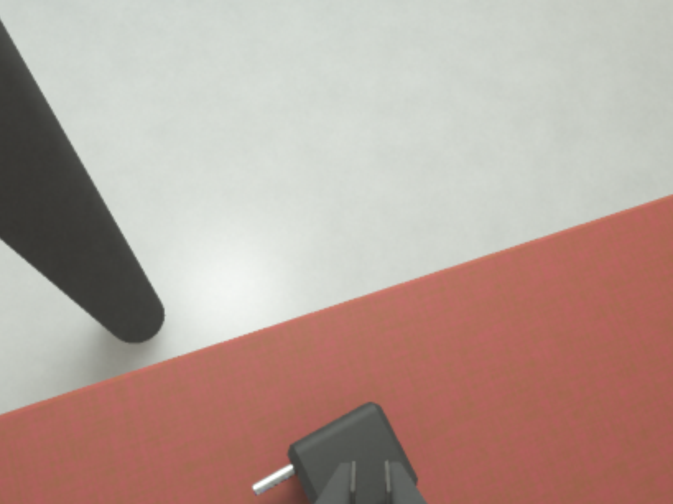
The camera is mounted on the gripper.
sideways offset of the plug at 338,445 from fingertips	11 millimeters to the left
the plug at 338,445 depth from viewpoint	216 millimeters
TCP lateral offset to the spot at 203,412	61 millimeters to the left
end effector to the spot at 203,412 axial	81 millimeters
